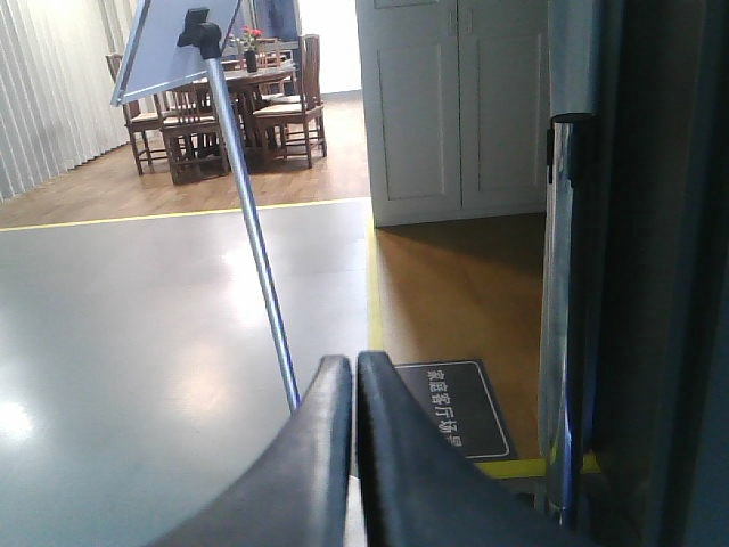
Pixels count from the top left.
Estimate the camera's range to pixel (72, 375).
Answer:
1.93 metres
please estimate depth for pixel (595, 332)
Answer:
1.10 metres
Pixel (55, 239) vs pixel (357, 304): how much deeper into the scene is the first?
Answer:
1.12 metres
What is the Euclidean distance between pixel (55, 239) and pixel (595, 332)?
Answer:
3.19 metres
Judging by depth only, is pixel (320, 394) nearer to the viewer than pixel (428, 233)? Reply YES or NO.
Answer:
YES
